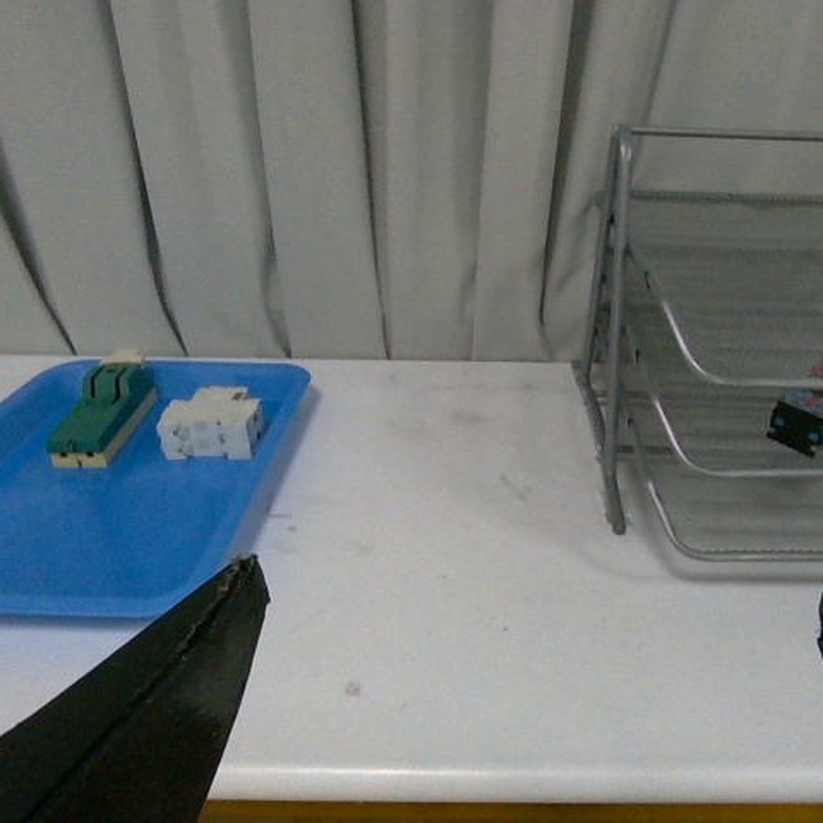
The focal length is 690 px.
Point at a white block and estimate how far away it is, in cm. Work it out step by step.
Position in the image: (208, 427)
Opposite edges: (158, 423), (263, 423)
Apparent size = 263 - 158 = 105 px
Actual size ≈ 8.4 cm
Distance = focal length * actual size / apparent size = 690 * 8.4 / 105 = 55.2 cm
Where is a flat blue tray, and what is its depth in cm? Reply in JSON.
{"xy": [24, 532], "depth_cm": 50.3}
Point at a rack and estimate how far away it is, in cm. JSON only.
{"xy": [616, 345], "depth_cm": 51.3}
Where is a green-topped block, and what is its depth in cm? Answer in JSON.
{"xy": [100, 417], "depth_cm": 58.2}
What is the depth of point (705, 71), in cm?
57.9
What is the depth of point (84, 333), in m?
0.729
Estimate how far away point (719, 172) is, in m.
0.623
